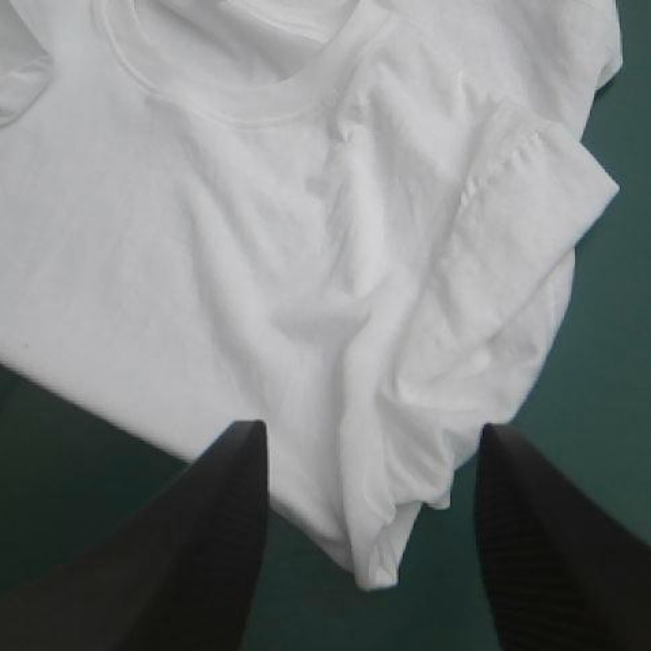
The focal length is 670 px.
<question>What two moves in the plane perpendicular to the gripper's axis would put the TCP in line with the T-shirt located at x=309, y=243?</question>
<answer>left by 3.0 centimeters and down by 2.4 centimeters</answer>
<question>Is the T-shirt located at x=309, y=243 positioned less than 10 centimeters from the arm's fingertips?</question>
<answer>no</answer>
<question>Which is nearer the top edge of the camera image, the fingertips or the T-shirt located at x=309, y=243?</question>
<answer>the T-shirt located at x=309, y=243</answer>
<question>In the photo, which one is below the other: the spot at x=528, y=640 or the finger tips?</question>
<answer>the spot at x=528, y=640</answer>
